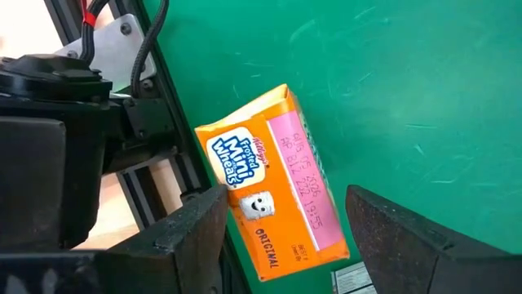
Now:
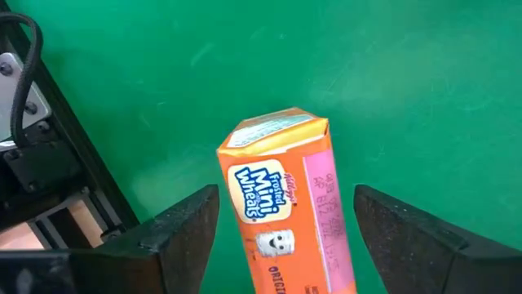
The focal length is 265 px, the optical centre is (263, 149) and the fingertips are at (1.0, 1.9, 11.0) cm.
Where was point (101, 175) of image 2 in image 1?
[187, 138]
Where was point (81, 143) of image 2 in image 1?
[174, 105]
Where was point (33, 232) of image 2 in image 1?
[119, 184]
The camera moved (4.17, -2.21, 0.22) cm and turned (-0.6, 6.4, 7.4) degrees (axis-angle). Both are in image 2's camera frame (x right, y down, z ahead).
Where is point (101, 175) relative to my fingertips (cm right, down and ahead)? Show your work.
Match in image 1: (187, 138)
Lens distortion: small
With the camera's turn undone = (187, 138) rotated by (0.6, -6.4, -7.4) degrees = (153, 147)
Shift in x = 153 - 101 = 52 px
Pixels from centre = 153 - 263 = -110 px
Depth = (focal length * move right - pixels from centre * move ahead) / shift = (265 * 4.17 - (-110) * 0.22) / 52 = (1105.05 - (-24.2)) / 52 = 1129.25 / 52 = 21.7 cm
Right of the camera = (x - centre x) * depth / focal length = (101 - 263) * 21.7 / 265 = -13.3 cm
Down from the camera = (y - centre y) * depth / focal length = (175 - 149) * 21.7 / 265 = 2.1 cm
Offset = (right, down, depth) - fingertips = (-13.3, 2.1, 21.7) - (1.0, 1.9, 11.0) = (-14.3, 0.2, 10.7) cm
Would closing now pinch that exact spot? no
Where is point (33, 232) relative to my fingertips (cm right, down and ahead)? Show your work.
Match in image 1: (119, 184)
Lens distortion: small
With the camera's turn undone = (119, 184) rotated by (0.6, -6.4, -7.4) degrees = (85, 205)
Shift in x = 85 - 33 = 52 px
Pixels from centre = 85 - 263 = -178 px
Depth = (focal length * move right - pixels from centre * move ahead) / shift = (265 * 4.17 - (-178) * 0.22) / 52 = (1105.05 - (-39.16)) / 52 = 1144.21 / 52 = 22.0 cm
Right of the camera: about -19.4 cm
Down from the camera: about 7.0 cm
Offset = (right, down, depth) - fingertips = (-19.4, 7.0, 22.0) - (1.0, 1.9, 11.0) = (-20.4, 5.1, 11.0) cm
Would closing now pinch that exact spot? no
